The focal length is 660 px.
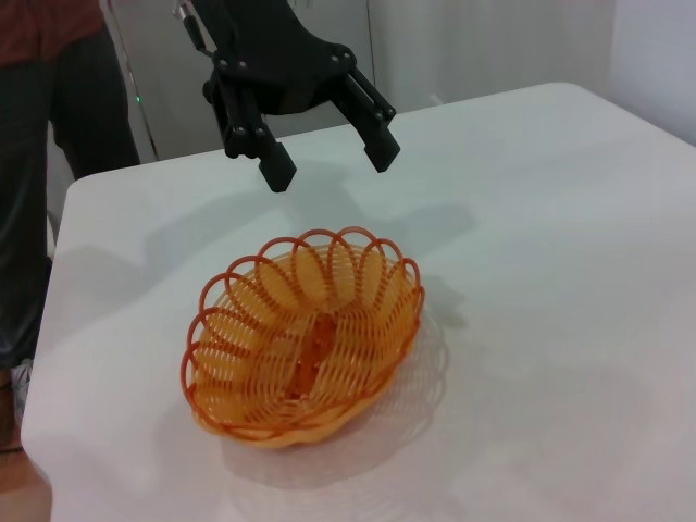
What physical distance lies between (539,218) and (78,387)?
39.0cm

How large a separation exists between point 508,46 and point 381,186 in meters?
0.65

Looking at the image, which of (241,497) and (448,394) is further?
(448,394)

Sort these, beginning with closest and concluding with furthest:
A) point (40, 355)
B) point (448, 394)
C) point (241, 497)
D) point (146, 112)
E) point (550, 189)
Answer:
point (241, 497), point (448, 394), point (40, 355), point (550, 189), point (146, 112)

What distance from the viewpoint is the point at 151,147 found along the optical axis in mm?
2012

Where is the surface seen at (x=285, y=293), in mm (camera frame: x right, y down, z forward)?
(-49, 21, 461)

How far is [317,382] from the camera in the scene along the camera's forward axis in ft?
1.36

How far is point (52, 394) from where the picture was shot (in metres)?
0.44

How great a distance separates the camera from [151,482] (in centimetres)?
37.4

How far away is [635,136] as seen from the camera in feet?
2.29

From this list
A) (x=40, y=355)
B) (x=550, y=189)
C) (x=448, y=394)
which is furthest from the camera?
(x=550, y=189)

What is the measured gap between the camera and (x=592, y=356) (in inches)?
16.97

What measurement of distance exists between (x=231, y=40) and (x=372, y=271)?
17.6cm

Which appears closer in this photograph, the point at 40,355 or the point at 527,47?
the point at 40,355

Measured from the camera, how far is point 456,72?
1444 mm

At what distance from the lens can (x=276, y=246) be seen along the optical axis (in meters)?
0.57

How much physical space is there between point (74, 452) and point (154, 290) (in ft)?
0.53

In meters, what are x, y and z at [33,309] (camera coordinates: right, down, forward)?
(-0.678, 0.097, 1.399)

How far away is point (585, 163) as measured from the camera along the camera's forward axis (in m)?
0.66

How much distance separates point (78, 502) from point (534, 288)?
1.094ft

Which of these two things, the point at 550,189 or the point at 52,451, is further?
the point at 550,189

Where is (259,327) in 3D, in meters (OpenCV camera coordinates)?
(-0.065, 0.044, 0.448)

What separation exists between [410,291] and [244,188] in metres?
0.29
